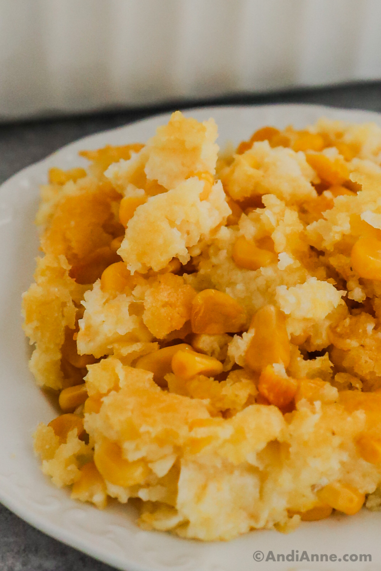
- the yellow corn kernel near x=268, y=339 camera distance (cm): 12.8
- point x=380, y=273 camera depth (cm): 13.0
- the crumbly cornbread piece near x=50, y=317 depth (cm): 14.1
